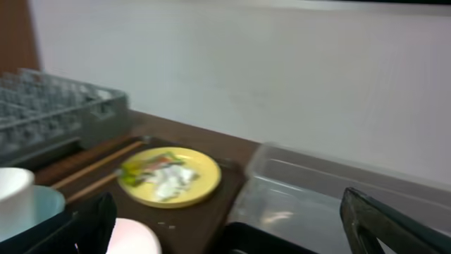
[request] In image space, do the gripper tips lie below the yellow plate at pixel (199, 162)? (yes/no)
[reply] Yes
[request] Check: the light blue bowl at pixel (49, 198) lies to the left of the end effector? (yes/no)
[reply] Yes
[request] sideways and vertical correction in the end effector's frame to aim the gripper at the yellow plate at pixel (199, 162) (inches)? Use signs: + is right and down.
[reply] -2.1, 8.1
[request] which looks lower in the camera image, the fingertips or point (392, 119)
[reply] The fingertips
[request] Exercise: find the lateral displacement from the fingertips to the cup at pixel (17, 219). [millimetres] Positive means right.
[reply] -227
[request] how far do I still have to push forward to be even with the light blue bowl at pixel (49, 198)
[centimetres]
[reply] 16.5
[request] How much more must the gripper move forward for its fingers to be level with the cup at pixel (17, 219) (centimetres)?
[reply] 11.1
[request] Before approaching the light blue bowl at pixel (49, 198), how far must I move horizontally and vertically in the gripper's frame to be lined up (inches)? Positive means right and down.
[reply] -9.3, 5.7
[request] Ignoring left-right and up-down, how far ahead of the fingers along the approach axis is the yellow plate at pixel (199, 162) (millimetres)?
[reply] 343
